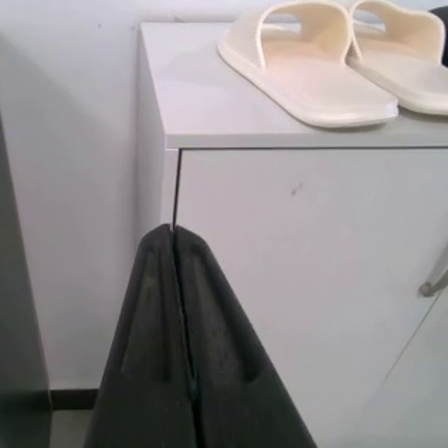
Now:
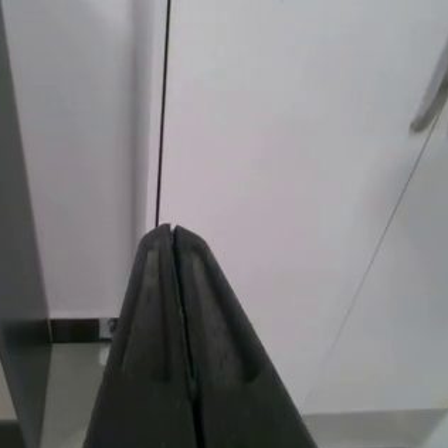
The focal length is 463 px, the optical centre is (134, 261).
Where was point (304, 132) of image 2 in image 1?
[311, 294]
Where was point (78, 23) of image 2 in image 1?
[80, 127]
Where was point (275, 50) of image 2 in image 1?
[284, 229]
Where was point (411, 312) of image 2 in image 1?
[416, 426]
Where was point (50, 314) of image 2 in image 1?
[50, 385]
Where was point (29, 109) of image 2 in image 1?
[29, 204]
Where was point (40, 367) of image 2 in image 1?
[42, 446]
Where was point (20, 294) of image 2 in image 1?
[22, 390]
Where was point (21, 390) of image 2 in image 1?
out of view
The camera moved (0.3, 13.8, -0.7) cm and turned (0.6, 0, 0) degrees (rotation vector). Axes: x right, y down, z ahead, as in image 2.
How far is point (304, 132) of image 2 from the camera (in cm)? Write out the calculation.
Same point in image 1: (311, 294)
Lens distortion: small
Without the rotation = (311, 294) rotated by (-0.6, 0, 0) degrees = (311, 299)
Shift in y = 299 − 132 = 167 px
Pixels from centre = 299 − 261 = 38 px
Depth = (focal length × move down − pixels from centre × move ahead) / shift = (463 × 13.8 − 38 × (-0.7)) / 167 = (6389.4 − (-26.6)) / 167 = 6416 / 167 = 38.4 cm
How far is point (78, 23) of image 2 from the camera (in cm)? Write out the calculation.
Same point in image 1: (80, 127)
Lens distortion: small
Without the rotation = (80, 127) rotated by (-0.6, 0, 0) degrees = (80, 132)
Shift in y = 132 − 23 = 109 px
Pixels from centre = 132 − 261 = -129 px
Depth = (focal length × move down − pixels from centre × move ahead) / shift = (463 × 13.8 − (-129) × (-0.7)) / 109 = (6389.4 − 90.3) / 109 = 6299.1 / 109 = 57.8 cm
